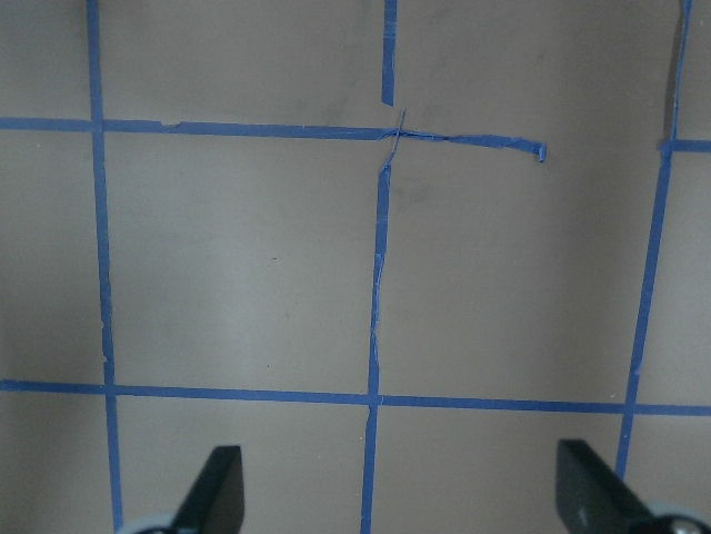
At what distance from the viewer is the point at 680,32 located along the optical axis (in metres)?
0.422

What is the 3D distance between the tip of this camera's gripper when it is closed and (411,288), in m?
0.309

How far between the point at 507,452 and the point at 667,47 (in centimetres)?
38.2

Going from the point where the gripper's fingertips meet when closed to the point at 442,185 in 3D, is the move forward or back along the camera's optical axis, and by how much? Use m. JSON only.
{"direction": "forward", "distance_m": 0.287}

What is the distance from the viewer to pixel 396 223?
17.87 inches

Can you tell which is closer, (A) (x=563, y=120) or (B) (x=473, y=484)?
(A) (x=563, y=120)

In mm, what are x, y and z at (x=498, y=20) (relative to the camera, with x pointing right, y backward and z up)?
(115, -422, 201)

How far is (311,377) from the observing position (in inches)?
18.94

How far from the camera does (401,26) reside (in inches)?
16.67

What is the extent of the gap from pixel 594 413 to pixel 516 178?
234mm

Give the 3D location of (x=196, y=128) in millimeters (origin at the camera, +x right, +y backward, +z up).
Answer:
(-137, -439, 118)

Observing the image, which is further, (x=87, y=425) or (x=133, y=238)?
(x=87, y=425)

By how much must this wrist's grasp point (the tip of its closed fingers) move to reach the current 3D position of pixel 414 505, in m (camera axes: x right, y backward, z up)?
(0.044, -0.344, -0.175)

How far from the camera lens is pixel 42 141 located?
44.2 cm

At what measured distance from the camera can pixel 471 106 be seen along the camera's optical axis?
43.5cm

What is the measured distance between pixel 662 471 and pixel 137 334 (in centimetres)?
51.5

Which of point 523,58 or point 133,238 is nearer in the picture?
point 523,58

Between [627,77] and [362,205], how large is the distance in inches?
9.62

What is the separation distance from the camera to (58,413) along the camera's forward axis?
1.608ft

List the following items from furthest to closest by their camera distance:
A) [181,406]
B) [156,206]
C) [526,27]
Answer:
[181,406], [156,206], [526,27]

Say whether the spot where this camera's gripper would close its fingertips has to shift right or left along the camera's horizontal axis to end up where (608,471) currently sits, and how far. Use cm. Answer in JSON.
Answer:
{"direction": "right", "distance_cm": 4.9}

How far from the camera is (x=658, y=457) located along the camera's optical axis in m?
0.493

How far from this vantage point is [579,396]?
1.581 ft

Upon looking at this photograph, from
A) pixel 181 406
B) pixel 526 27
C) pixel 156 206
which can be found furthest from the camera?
pixel 181 406

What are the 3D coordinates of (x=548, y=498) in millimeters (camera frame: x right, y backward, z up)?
(185, -502, -225)

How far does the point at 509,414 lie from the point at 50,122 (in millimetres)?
484

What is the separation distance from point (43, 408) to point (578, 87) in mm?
563
